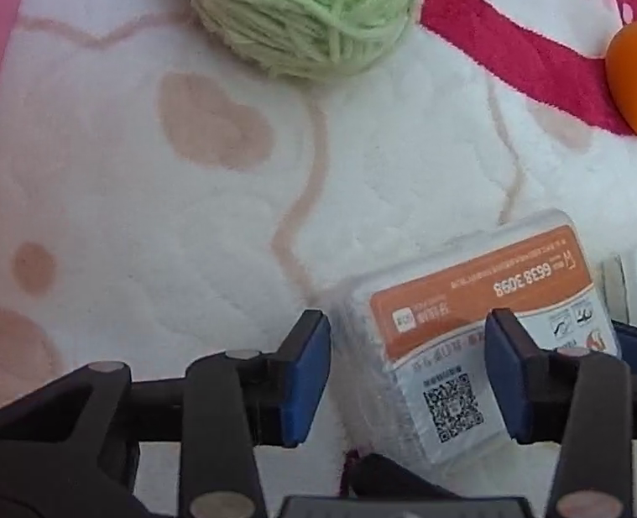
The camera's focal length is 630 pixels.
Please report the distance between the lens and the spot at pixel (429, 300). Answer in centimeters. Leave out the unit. 16.1
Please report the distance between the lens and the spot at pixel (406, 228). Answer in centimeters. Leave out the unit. 19.4
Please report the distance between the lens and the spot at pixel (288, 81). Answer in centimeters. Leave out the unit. 19.2
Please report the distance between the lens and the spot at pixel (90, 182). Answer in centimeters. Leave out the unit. 16.3
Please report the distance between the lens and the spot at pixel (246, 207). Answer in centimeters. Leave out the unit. 17.7
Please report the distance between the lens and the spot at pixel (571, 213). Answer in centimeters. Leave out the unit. 22.3
